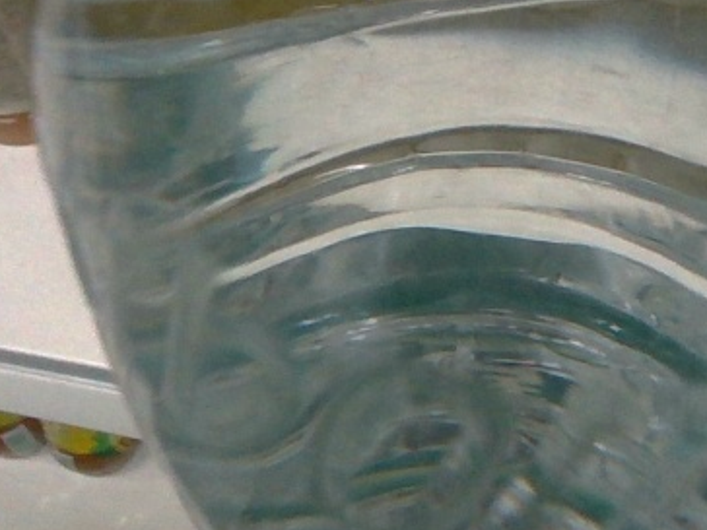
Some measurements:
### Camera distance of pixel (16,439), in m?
The depth is 0.629 m.

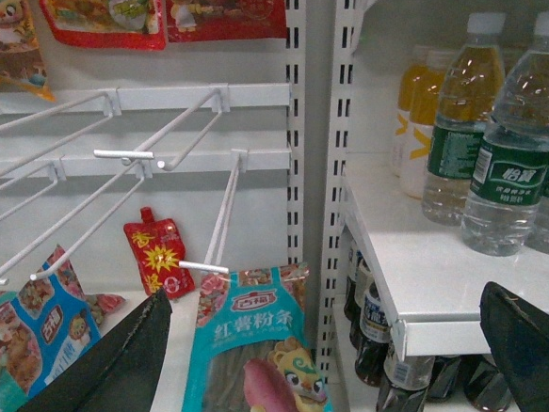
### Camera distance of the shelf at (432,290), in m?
The depth is 0.338 m.

